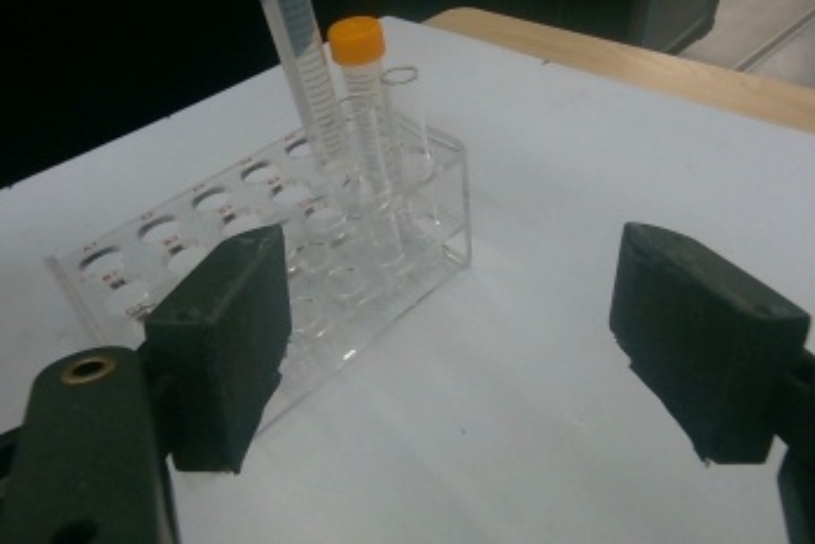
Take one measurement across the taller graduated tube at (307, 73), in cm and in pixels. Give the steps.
Actual span ≈ 1.5 cm
Opposite edges: (287, 79), (325, 68)
Span in pixels = √((325 - 287)² + (79 - 68)²) = 40 px
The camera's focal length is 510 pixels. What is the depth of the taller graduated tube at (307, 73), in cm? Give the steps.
Depth = focal length × actual span / span in pixels = 510 × 1.5 / 40 = 19.1 cm
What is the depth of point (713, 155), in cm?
30.6
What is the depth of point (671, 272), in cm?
7.7
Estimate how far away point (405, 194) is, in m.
0.204
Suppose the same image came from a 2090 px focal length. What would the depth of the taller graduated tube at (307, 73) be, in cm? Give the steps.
Depth = focal length × actual span / span in pixels = 2090 × 1.5 / 40 = 78.4 cm
